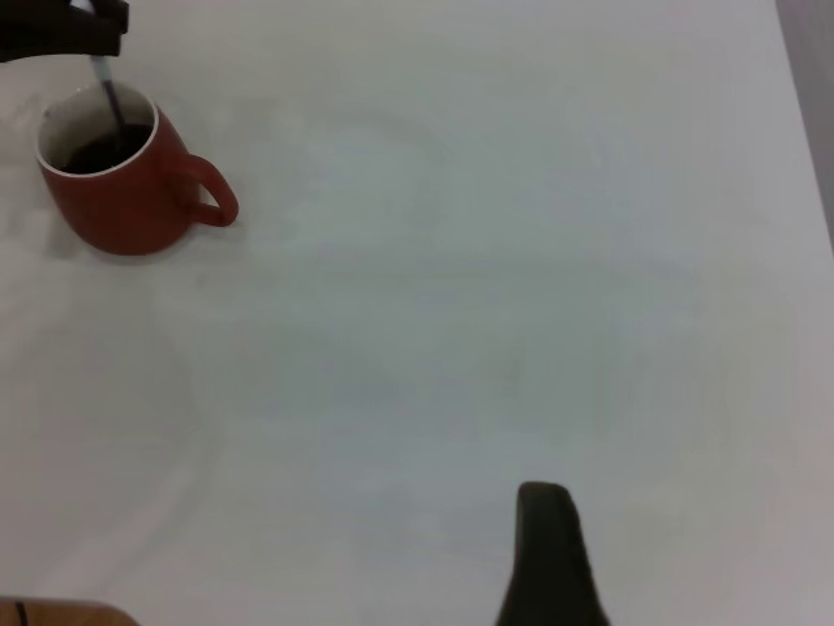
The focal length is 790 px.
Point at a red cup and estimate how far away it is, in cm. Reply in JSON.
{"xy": [134, 208], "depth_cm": 52.4}
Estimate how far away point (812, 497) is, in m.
0.479
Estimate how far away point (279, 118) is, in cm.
63.3
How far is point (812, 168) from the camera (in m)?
0.604
